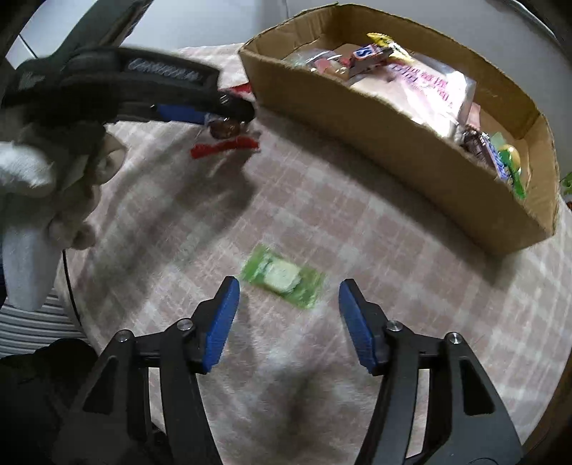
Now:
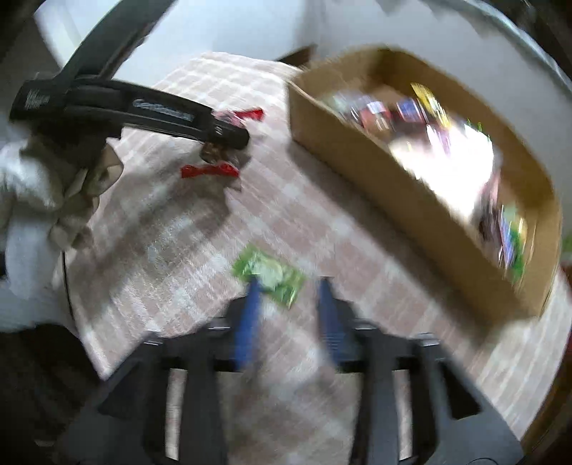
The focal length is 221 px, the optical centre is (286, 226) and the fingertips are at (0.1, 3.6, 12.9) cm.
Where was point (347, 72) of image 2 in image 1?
[301, 34]
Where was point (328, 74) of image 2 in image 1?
[279, 37]
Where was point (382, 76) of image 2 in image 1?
[341, 35]
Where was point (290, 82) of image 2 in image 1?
[241, 49]
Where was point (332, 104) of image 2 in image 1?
[286, 60]
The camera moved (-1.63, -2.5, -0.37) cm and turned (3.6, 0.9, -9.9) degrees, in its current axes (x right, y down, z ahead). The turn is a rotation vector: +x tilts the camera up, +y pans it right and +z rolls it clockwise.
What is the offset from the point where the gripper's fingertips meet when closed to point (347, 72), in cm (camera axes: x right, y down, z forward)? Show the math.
Same point in image 1: (301, 34)
Lens distortion: large, but it mostly cancels out here
Corrected for the turn = (301, 34) rotated by (-3.6, -0.9, 9.9) degrees = (327, 62)
Shift in x = 327 - 347 = -20 px
Pixels from centre = 327 - 286 = 41 px
Depth = (focal length × move right - pixels from centre × move ahead) / shift = (221 × (-1.63) - 41 × (-0.37)) / (-20) = (-360.23 - (-15.17)) / (-20) = -345.06 / (-20) = 17.3 cm
Right of the camera ≈ 5.9 cm
Down from the camera ≈ -15.2 cm
Offset = (right, down, depth) - fingertips = (5.9, -15.2, 17.3) - (0.1, 3.6, 12.9) = (5.8, -18.8, 4.4) cm
Between the fingers? no
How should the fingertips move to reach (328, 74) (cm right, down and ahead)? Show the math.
Same point in image 1: (279, 37)
Lens distortion: large, but it mostly cancels out here
Corrected for the turn = (279, 37) rotated by (-3.6, -0.9, 9.9) degrees = (306, 61)
Shift in x = 306 - 328 = -22 px
Pixels from centre = 306 - 286 = 20 px
Depth = (focal length × move right - pixels from centre × move ahead) / shift = (221 × (-1.63) - 20 × (-0.37)) / (-22) = (-360.23 - (-7.4)) / (-22) = -352.83 / (-22) = 16.0 cm
Right of the camera ≈ 3.7 cm
Down from the camera ≈ -13.5 cm
Offset = (right, down, depth) - fingertips = (3.7, -13.5, 16.0) - (0.1, 3.6, 12.9) = (3.6, -17.1, 3.1) cm
Between the fingers? no
